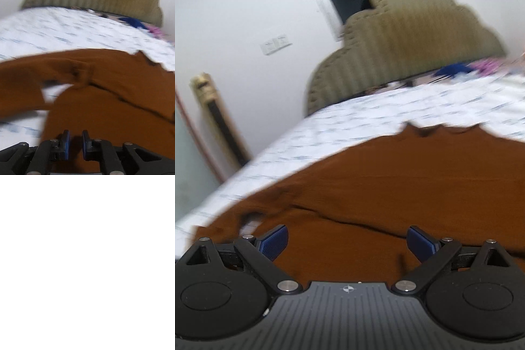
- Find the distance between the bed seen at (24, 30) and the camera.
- Its depth is about 35.4 cm.
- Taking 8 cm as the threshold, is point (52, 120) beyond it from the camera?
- Yes.
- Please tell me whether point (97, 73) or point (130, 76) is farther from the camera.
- Point (130, 76).
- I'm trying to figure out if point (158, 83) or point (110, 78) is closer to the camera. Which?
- Closer: point (110, 78)
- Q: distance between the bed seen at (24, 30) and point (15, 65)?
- Just about 22.7 cm.
